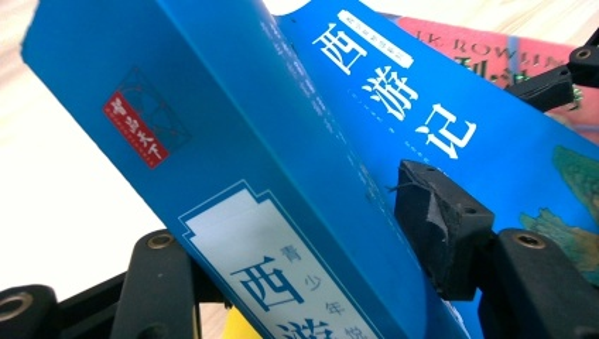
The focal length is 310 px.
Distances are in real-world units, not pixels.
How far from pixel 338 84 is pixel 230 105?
10.1cm

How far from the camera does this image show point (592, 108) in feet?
0.610

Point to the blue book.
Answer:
(297, 175)

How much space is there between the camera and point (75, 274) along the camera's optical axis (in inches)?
8.28

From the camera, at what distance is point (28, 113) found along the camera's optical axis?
0.241m

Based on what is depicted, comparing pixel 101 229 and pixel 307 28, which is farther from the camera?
pixel 101 229

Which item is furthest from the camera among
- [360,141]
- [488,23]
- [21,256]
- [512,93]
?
[488,23]

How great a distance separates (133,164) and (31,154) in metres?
0.244

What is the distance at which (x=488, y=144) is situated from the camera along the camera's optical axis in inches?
5.79

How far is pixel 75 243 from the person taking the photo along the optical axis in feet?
0.708

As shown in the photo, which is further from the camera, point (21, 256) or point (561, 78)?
point (21, 256)

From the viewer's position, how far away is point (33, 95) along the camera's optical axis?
0.805ft

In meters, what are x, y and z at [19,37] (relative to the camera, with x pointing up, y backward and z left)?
(0.112, -0.259, 0.238)

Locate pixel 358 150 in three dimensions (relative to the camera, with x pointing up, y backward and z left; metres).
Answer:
(0.008, -0.124, -0.024)

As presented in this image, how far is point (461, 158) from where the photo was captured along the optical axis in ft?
0.472

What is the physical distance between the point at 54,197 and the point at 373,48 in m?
0.242

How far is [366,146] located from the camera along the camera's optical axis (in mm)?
127

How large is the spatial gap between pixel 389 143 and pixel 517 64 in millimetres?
113
